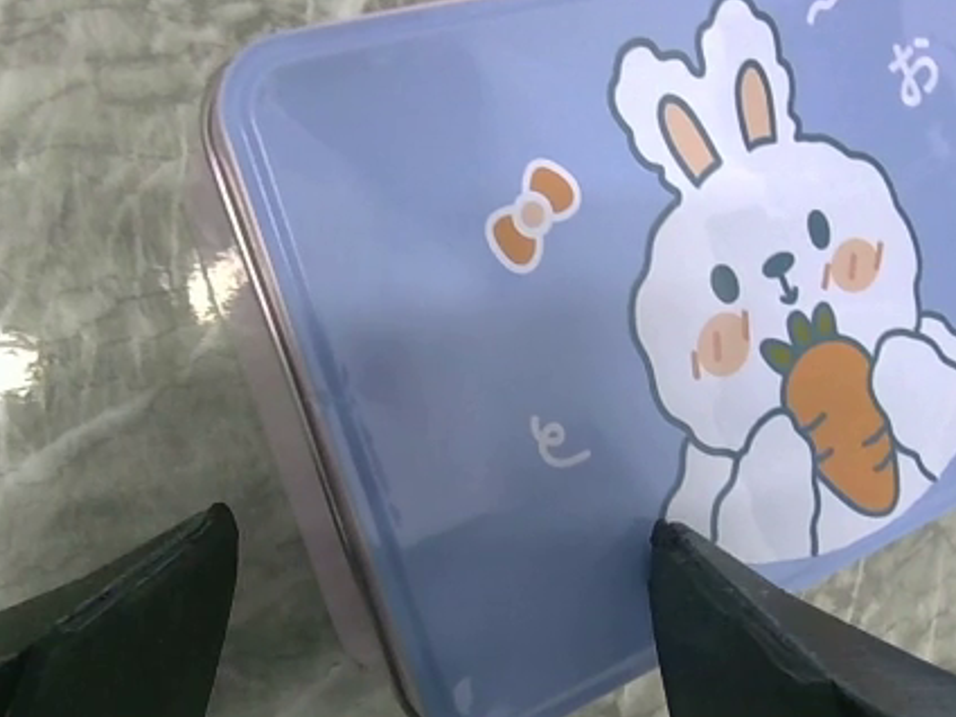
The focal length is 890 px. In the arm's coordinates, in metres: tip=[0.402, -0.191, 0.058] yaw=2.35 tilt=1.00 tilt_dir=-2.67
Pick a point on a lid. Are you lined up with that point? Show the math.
Lid: at (630, 246)
Where the gripper would land, going straight down: (440, 536)
Gap right in the image: about 0.028 m
Gap up in the image: about 0.050 m
Image right, in the arm's axes = (cos(yaw), sin(yaw)) = (cos(2.35), sin(2.35)) = (-0.703, 0.711)
Image up, in the arm's axes = (-sin(yaw), cos(yaw)) = (-0.711, -0.703)
Move = gap right * image right + gap up * image up = 0.028 * (-0.703, 0.711) + 0.050 * (-0.711, -0.703) = (-0.055, -0.015) m
Target = tip + move = (0.402, -0.191) + (-0.055, -0.015) = (0.347, -0.206) m
Distance to move = sqrt((-0.055)^2 + (-0.015)^2) = 0.057 m
Lined up (within 0.02 m)? 0.057 >= 0.02, so no
